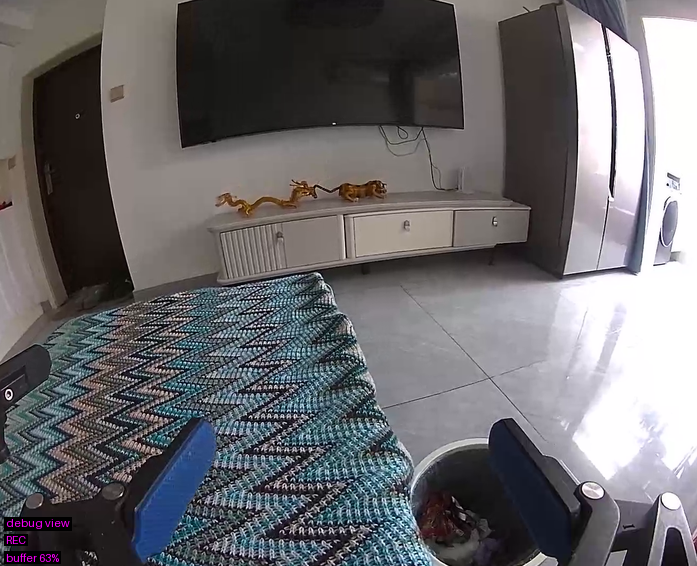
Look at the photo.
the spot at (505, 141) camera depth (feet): 6.3
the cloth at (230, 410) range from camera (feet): 0.9
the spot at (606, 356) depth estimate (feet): 3.3
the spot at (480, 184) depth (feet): 6.6
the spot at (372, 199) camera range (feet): 5.5
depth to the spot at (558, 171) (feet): 5.1
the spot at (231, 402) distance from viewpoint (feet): 1.0
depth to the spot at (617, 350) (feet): 3.4
